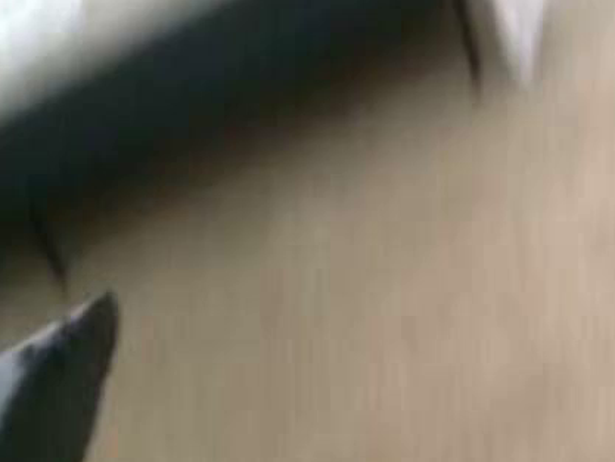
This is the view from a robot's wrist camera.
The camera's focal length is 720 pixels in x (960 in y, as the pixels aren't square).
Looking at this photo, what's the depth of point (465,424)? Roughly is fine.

0.9 meters

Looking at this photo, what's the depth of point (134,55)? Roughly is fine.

1.4 meters

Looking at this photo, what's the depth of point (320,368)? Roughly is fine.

1.1 meters

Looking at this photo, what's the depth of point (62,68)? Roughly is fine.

1.4 meters

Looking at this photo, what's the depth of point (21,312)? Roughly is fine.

1.5 meters

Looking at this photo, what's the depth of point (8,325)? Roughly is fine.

1.5 meters

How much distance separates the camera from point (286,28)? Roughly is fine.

1.5 meters

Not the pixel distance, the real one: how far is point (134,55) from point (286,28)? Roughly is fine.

0.3 meters

